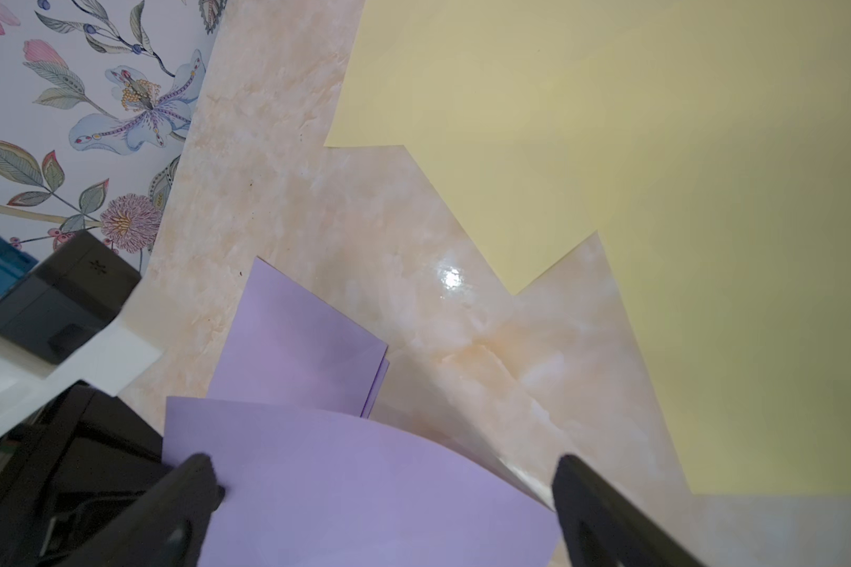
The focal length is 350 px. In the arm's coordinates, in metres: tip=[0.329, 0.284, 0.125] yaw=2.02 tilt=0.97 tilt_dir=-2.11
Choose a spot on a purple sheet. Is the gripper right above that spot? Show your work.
Purple sheet: at (358, 516)
Going straight down, the gripper lands at: (523, 443)
Offset right in the image ≈ -0.078 m
Offset up in the image ≈ -0.036 m
Image right, in the arm's axes = (cos(yaw), sin(yaw)) = (cos(2.02), sin(2.02)) = (-0.434, 0.901)
Image up, in the arm's axes = (-sin(yaw), cos(yaw)) = (-0.901, -0.434)
Move = offset right * image right + offset up * image up = -0.078 * (-0.434, 0.901) + (-0.036) * (-0.901, -0.434) = (0.066, -0.055) m
New position = tip + move = (0.329, 0.284) + (0.066, -0.055) = (0.395, 0.229) m
Distance to move = sqrt(0.066^2 + (-0.055)^2) = 0.086 m
Lined up (within 0.02 m)? 0.086 >= 0.02, so no
